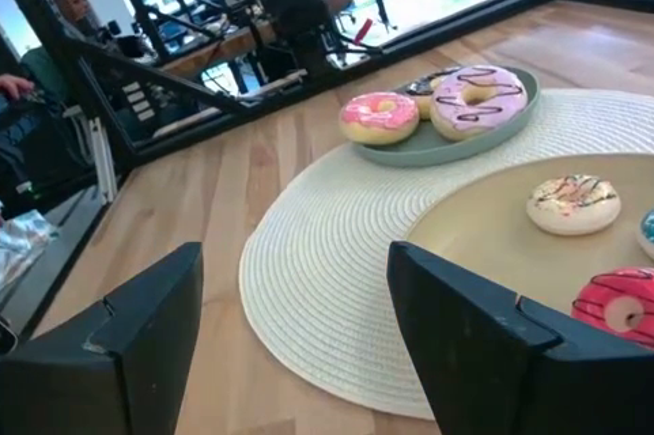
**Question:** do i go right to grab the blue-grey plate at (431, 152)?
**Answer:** Yes

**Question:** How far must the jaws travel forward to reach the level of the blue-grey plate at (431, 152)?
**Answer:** Roughly 289 millimeters

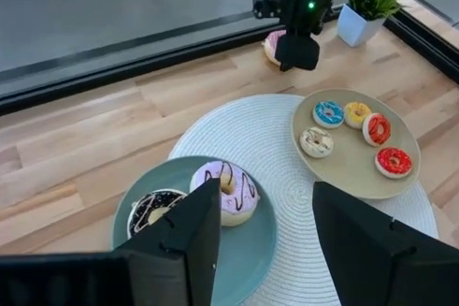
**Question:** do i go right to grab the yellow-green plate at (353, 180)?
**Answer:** Yes

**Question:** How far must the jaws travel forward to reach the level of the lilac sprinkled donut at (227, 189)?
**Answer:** Roughly 208 millimeters

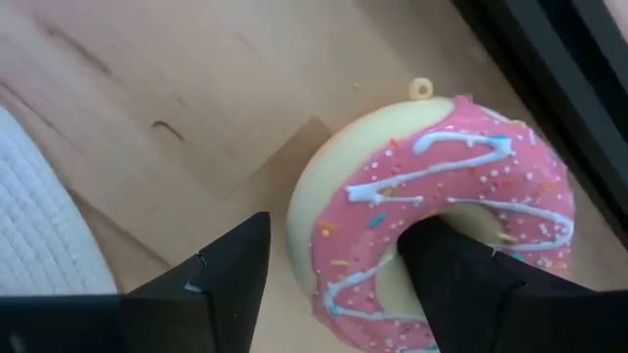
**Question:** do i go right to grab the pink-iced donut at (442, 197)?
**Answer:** Yes

